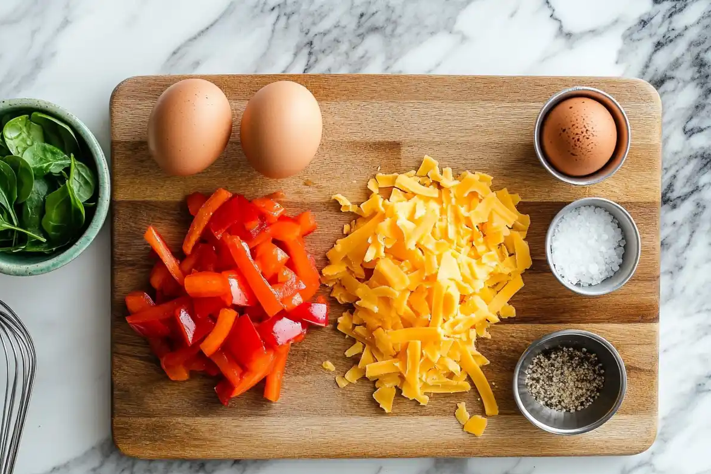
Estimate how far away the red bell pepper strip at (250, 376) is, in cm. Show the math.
Edges: (230, 395), (274, 360)
True size ≈ 3.1 cm
Size in the image = √((274 - 230)² + (395 - 360)²) = 56 px
Focal length ≈ 1440 px
Distance from the camera = focal length × true size / size in the image = 1440 × 3.1 / 56 = 79.7 cm
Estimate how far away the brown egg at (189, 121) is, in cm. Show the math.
Edges: (189, 78), (189, 175)
True size ≈ 5.3 cm
Size in the image = 175 - 78 = 97 px
Distance from the camera = focal length × true size / size in the image = 1440 × 5.3 / 97 = 78.7 cm
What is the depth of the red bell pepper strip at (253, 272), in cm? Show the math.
Edges: (229, 235), (276, 314)
True size ≈ 5.1 cm
Size in the image = √((276 - 229)² + (314 - 235)²) = 92 px
Distance from the camera = focal length × true size / size in the image = 1440 × 5.1 / 92 = 79.8 cm
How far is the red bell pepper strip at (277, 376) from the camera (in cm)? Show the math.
Edges: (281, 345), (270, 401)
True size ≈ 3.2 cm
Size in the image = √((281 - 270)² + (401 - 345)²) = 57 px
Distance from the camera = focal length × true size / size in the image = 1440 × 3.2 / 57 = 80.8 cm
